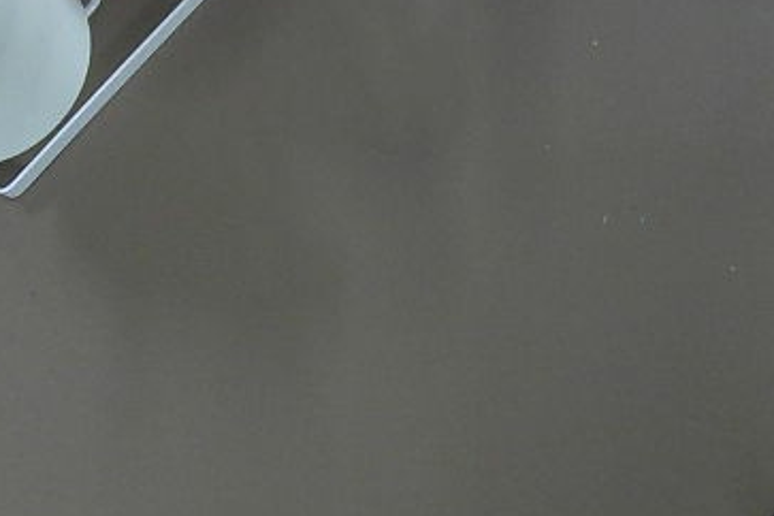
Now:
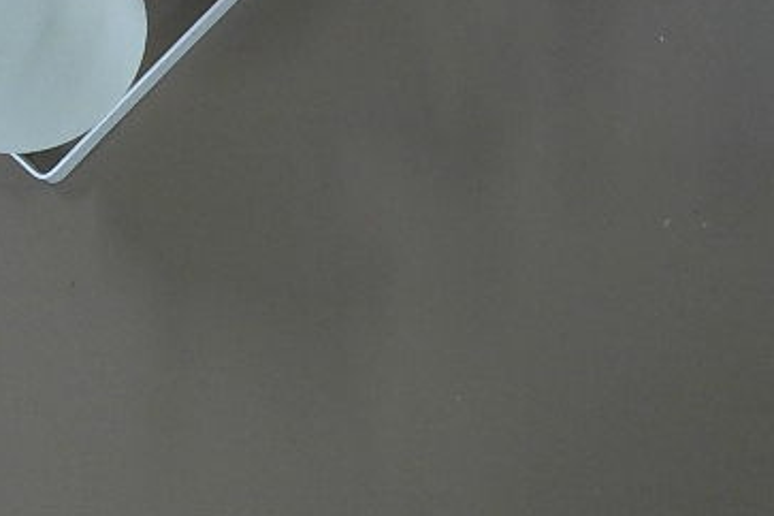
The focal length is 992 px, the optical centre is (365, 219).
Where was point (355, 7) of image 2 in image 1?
[299, 21]
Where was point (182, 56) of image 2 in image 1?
[134, 72]
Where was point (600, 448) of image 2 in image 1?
[546, 438]
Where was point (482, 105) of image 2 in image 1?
[425, 111]
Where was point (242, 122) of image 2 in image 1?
[193, 134]
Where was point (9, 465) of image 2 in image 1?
out of view
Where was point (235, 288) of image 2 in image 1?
[190, 294]
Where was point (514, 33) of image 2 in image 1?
[453, 41]
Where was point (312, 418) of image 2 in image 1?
[267, 417]
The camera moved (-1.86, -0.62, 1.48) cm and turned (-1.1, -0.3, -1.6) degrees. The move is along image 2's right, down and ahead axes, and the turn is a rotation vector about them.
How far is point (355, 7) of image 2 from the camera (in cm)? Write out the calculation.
Same point in image 1: (299, 21)
Lens distortion: small
With the camera's turn undone = (299, 21) rotated by (1.1, 0.3, 1.6) degrees = (310, -1)
Parallax in x = 310 − 355 = -45 px
Pixels from centre = 310 − 365 = -55 px
Depth = (focal length × move right − pixels from centre × move ahead) / parallax = (992 × (-1.86) − (-55) × 1.48) / (-45) = (-1845.12 − (-81.4)) / (-45) = -1763.72 / (-45) = 39.2 cm
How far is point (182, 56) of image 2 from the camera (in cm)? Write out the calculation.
Same point in image 1: (134, 72)
Lens distortion: small
With the camera's turn undone = (134, 72) rotated by (1.1, 0.3, 1.6) degrees = (143, 46)
Parallax in x = 143 − 182 = -39 px
Pixels from centre = 143 − 365 = -222 px
Depth = (focal length × move right − pixels from centre × move ahead) / parallax = (992 × (-1.86) − (-222) × 1.48) / (-39) = (-1845.12 − (-328.56)) / (-39) = -1516.56 / (-39) = 38.9 cm
